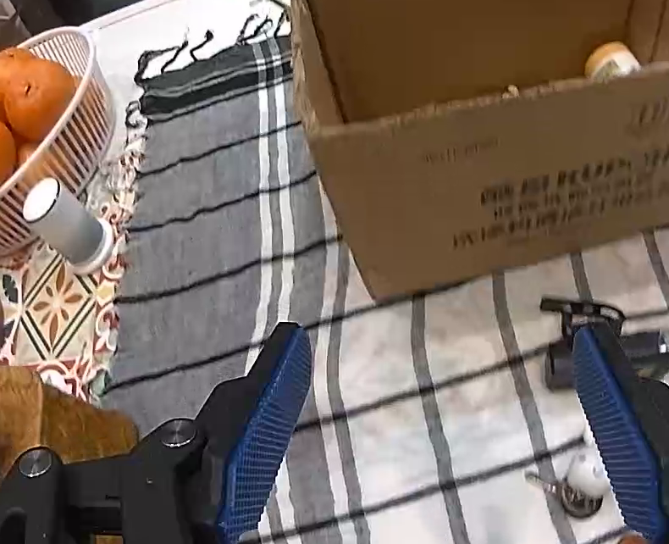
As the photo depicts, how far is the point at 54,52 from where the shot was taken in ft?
1.584

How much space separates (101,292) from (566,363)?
329 millimetres

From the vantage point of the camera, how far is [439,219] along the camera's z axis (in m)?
0.241

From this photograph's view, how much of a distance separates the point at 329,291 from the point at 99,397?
0.183 metres

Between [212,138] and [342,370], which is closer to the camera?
[342,370]

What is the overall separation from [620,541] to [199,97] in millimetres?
470

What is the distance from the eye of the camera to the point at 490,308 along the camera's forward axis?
0.975 ft

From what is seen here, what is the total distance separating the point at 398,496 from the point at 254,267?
0.572ft

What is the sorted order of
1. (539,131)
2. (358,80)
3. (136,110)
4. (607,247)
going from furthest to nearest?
(136,110) → (358,80) → (607,247) → (539,131)

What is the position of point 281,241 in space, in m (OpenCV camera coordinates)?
(-0.036, -0.020, 0.355)

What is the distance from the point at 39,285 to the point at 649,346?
0.452 m

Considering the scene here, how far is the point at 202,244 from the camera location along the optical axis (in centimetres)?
37.2

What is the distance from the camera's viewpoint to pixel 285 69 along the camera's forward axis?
1.453ft

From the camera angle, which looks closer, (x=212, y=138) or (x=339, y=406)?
(x=339, y=406)

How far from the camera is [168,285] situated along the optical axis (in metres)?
0.361

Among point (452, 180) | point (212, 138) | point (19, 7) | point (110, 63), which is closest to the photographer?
point (452, 180)

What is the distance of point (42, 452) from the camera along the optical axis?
79 millimetres

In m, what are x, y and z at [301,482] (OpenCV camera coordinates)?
(-0.023, 0.119, 0.279)

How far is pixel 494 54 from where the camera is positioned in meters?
0.321

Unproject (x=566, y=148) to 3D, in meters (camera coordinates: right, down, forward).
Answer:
(0.099, -0.052, 0.203)

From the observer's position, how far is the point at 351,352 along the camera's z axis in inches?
12.09

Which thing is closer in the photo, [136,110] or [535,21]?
[535,21]
